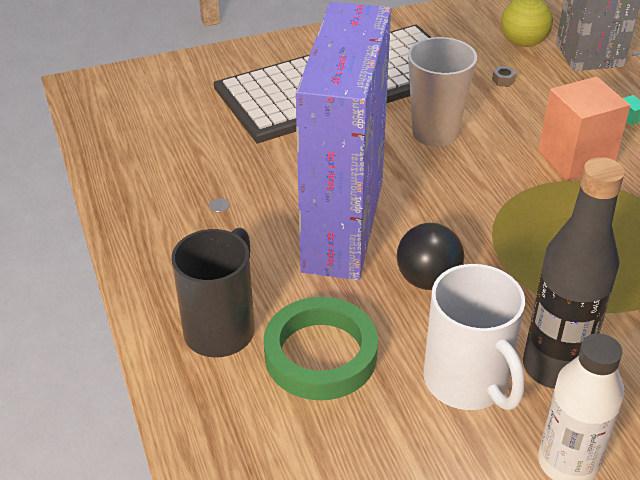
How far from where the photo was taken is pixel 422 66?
1119 millimetres

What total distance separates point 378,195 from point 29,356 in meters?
1.062

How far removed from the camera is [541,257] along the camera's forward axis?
38.91 inches

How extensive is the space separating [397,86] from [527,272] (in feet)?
1.136

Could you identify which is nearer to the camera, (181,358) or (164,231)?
(181,358)

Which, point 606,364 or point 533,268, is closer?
point 606,364

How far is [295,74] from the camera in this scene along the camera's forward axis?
1215 mm

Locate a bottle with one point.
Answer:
[576,276]

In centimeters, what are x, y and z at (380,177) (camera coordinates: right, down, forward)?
(6.6, -6.9, 105.2)

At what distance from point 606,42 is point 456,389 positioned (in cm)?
59.7

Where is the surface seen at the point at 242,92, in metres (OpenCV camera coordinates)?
(-0.096, -0.183, 1.188)

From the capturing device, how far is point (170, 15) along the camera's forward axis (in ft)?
9.231

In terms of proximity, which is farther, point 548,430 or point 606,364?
point 548,430

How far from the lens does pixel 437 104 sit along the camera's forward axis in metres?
1.083

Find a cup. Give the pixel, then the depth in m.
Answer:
[439, 90], 1.067 m

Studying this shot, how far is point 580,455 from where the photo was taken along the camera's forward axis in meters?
0.765

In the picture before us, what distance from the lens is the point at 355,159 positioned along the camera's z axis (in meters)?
0.866

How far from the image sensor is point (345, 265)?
0.959 meters

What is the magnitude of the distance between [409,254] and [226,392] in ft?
0.716
